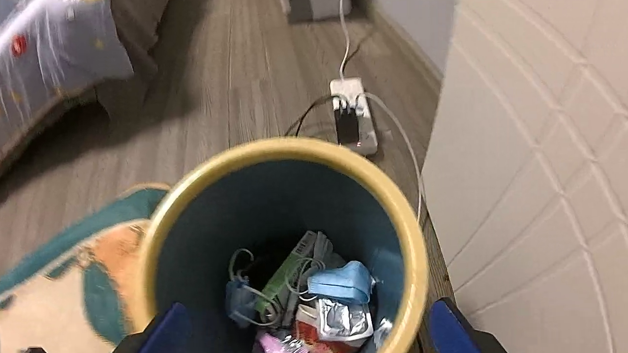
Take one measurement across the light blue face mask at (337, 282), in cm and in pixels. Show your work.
Real span ≈ 8.6 cm
Edges: (307, 282), (373, 282)
Span in pixels = 373 - 307 = 66 px
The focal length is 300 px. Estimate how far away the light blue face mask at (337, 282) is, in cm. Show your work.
Distance from the camera = focal length · real span / span in pixels = 300 · 8.6 / 66 = 39.1 cm
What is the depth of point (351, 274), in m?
0.369
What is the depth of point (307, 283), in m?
0.398
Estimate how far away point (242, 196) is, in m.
0.331
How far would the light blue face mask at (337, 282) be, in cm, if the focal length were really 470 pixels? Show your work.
Distance from the camera = focal length · real span / span in pixels = 470 · 8.6 / 66 = 61.2 cm
